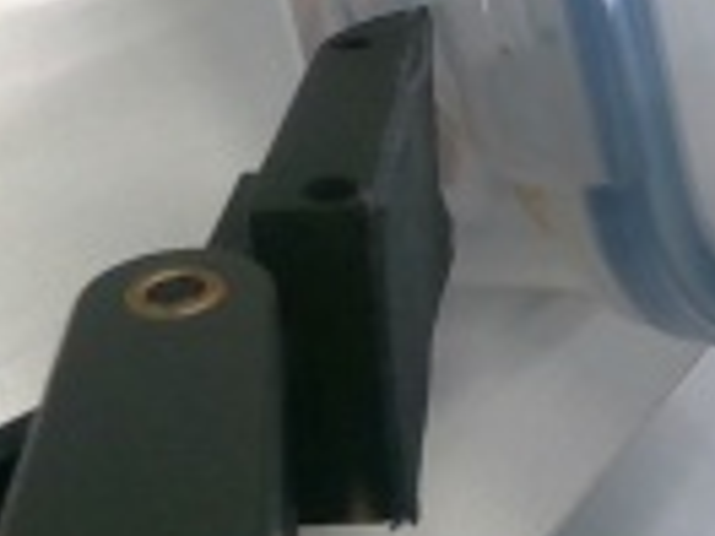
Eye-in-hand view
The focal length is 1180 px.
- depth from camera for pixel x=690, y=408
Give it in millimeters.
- 429 millimeters
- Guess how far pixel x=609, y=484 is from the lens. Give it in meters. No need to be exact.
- 0.39 meters
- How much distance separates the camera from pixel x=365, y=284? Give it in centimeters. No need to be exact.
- 8 centimeters
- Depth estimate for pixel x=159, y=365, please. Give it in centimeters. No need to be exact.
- 7 centimeters
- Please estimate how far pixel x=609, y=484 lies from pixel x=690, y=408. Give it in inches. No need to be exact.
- 2 inches
